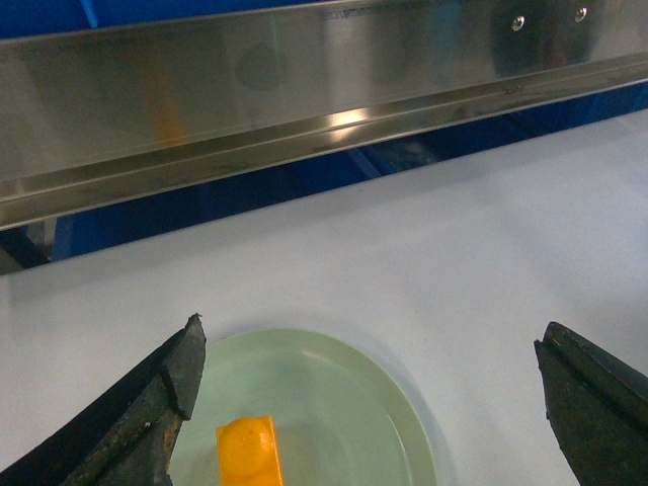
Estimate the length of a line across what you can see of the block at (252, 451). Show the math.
Actual span ≈ 2.8 cm
Edge pixels: (218, 456), (277, 449)
Apparent span = √((277 - 218)² + (456 - 449)²) = 59 px
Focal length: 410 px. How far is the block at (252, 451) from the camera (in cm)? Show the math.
Distance = focal length × actual span / apparent span = 410 × 2.8 / 59 = 19.5 cm
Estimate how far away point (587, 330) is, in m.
0.312
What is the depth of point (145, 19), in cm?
20.5
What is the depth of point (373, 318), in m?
0.306
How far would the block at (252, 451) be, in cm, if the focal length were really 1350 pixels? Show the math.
Distance = focal length × actual span / apparent span = 1350 × 2.8 / 59 = 64.1 cm
